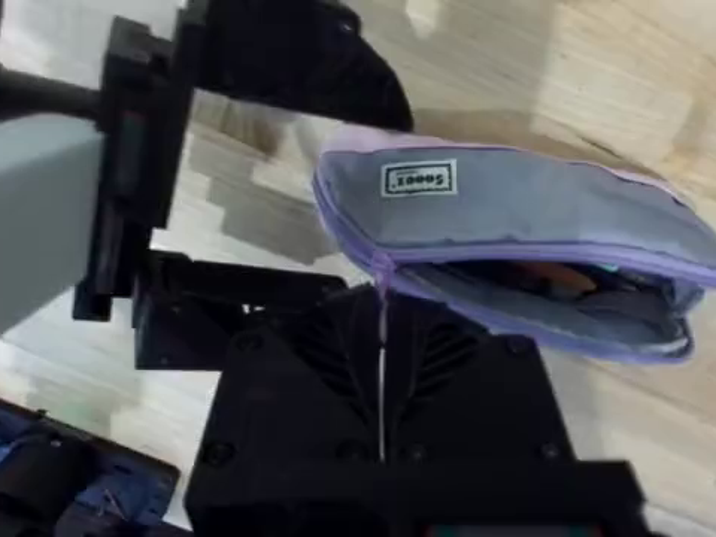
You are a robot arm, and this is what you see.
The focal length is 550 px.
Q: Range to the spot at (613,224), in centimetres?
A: 24.3 centimetres
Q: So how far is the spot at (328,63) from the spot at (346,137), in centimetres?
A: 10.6 centimetres
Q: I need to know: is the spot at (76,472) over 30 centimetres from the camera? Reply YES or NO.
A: YES
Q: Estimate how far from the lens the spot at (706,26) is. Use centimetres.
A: 27.9 centimetres
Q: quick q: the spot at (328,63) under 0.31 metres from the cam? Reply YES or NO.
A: YES
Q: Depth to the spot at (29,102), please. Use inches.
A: 7.0 inches
